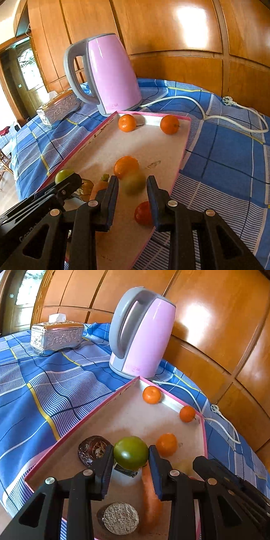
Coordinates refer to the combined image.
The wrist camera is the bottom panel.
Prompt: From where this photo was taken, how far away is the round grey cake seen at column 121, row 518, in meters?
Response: Roughly 0.078 metres.

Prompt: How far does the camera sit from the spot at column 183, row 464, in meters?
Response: Roughly 0.187 metres.

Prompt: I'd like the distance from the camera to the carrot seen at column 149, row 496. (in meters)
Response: Roughly 0.112 metres.

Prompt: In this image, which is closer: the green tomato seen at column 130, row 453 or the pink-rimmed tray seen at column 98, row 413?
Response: The green tomato.

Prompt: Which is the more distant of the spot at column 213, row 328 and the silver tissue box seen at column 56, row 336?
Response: The spot at column 213, row 328.

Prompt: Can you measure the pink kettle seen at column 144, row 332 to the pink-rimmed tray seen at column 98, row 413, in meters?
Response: Roughly 0.217 metres.

